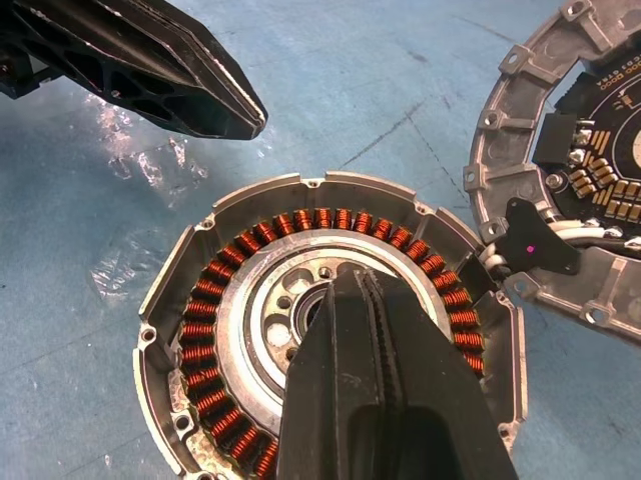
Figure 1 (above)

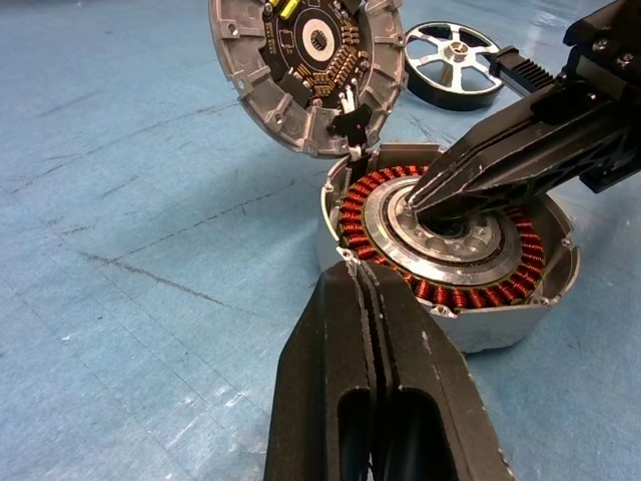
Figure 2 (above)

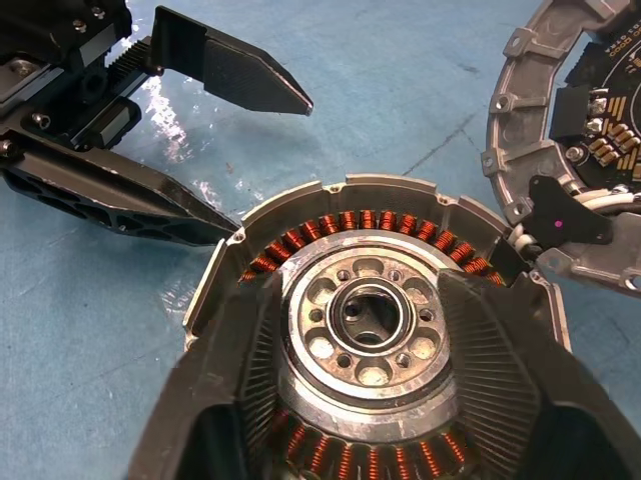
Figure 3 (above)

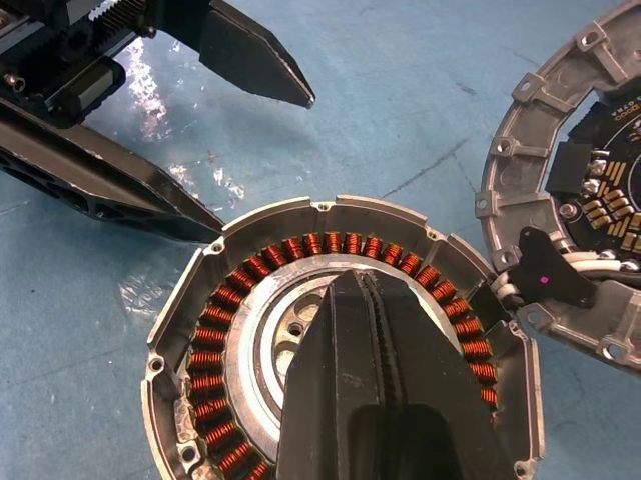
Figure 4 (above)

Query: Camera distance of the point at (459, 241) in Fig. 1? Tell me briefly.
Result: Its depth is about 4.6 inches.
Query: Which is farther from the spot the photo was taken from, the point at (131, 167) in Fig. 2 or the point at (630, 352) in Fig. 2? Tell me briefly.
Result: The more distant is the point at (131, 167) in Fig. 2.
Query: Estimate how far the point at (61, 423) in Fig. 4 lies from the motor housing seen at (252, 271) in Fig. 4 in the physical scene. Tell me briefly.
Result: Straight line: 2.7 inches.
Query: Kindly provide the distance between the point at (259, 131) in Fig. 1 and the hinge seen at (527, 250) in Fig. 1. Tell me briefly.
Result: Around 3.1 inches.
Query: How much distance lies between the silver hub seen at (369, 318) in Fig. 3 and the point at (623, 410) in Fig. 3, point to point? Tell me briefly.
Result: 3.1 inches or so.
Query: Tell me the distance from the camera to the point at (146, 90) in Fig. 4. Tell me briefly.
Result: Close to 7.8 inches.
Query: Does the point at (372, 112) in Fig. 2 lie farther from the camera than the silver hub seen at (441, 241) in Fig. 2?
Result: Yes.
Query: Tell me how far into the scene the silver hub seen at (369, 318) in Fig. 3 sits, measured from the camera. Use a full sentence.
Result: The silver hub seen at (369, 318) in Fig. 3 sits about 3.9 inches away.
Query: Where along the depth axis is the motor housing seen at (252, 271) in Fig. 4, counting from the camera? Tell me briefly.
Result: It's roughly 4.6 inches from the lens.
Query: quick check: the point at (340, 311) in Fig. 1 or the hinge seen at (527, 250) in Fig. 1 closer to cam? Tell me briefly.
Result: The closer one is the point at (340, 311) in Fig. 1.
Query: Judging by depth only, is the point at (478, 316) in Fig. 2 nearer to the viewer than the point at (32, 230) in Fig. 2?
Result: Yes.
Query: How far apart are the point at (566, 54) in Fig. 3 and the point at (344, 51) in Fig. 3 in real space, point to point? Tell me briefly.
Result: 6.3 inches or so.
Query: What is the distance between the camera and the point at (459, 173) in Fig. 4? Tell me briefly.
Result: Looks like 7.0 inches.
